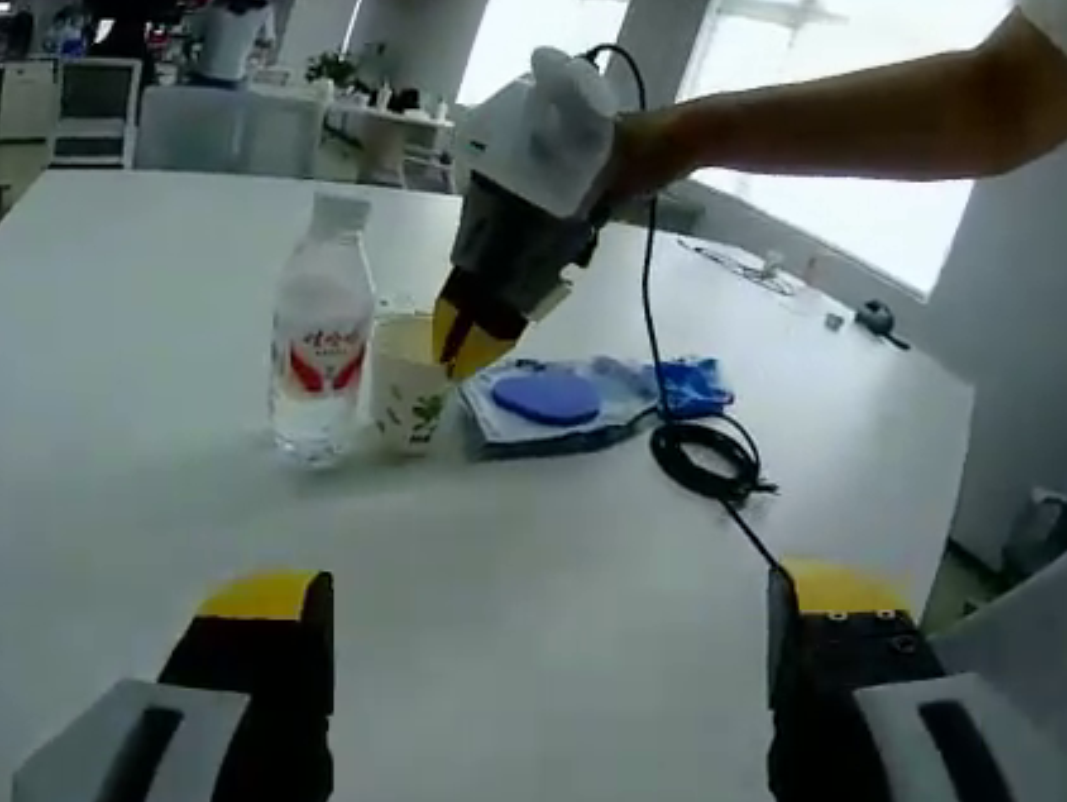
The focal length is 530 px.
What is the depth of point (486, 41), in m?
4.220
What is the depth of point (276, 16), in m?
4.594
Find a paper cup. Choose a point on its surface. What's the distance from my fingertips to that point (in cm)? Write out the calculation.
Where the fingertips would meet: at (539, 545), depth ~ 12.4 cm
Paper cup: at (410, 395), depth ~ 33.6 cm
Forward = object depth - fingertip depth = 33.6 - 12.4 = 21.2 cm
Right of the fingertips ~ -8.8 cm
Down from the fingertips ~ -1.5 cm
Total distance = sqrt(forward**2 + right**2 + down**2) = sqrt(21.2**2 + (-8.8)**2 + (-1.5)**2) = 23.0 cm
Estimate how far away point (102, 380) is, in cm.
29.5
